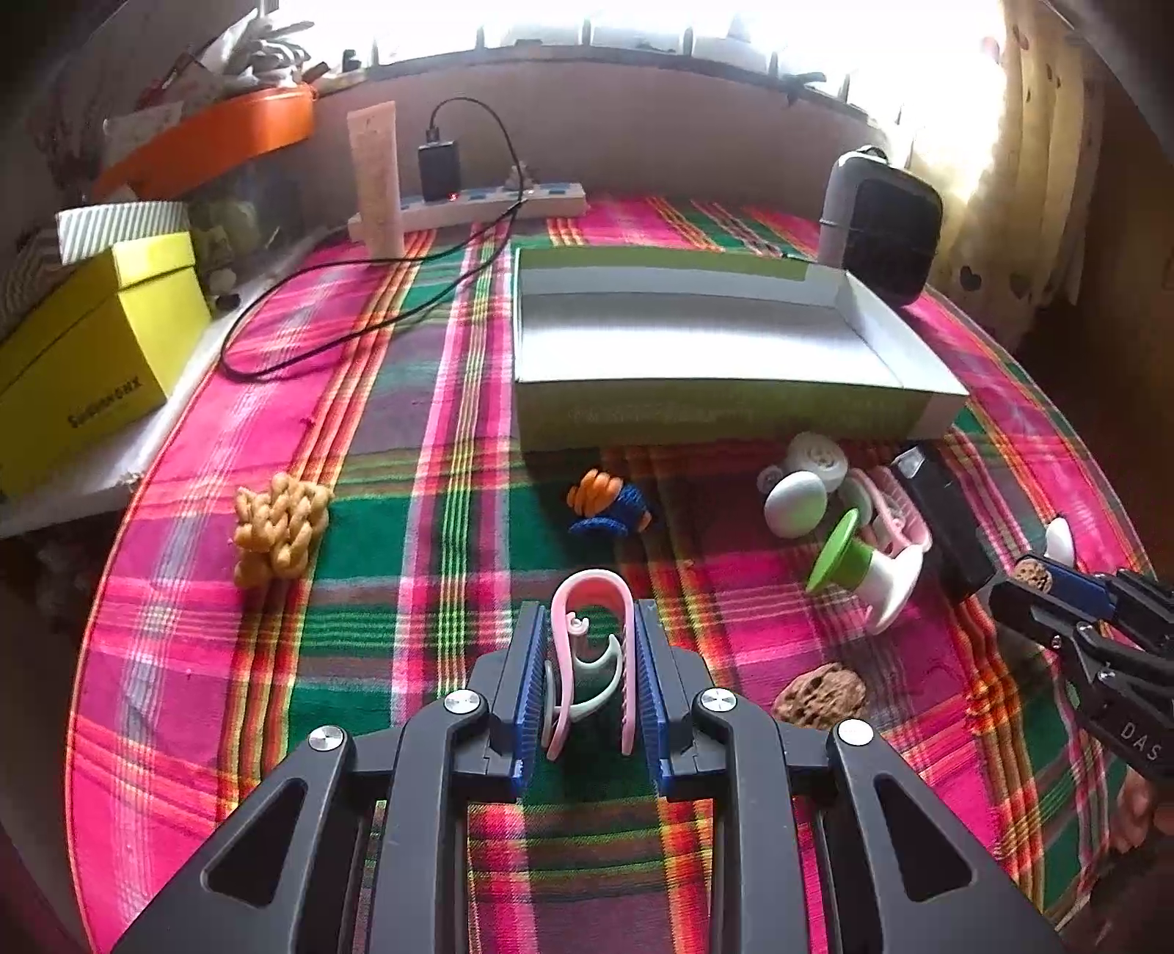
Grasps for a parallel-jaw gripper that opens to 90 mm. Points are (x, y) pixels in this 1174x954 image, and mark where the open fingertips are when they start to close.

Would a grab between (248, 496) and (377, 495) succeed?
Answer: Yes

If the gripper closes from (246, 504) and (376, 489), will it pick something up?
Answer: Yes

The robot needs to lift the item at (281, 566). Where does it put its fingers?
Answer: [[233, 529], [360, 558]]

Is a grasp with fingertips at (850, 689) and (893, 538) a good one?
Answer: Yes

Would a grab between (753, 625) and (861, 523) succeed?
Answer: Yes

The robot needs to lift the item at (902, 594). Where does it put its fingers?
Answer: [[785, 553], [905, 622]]

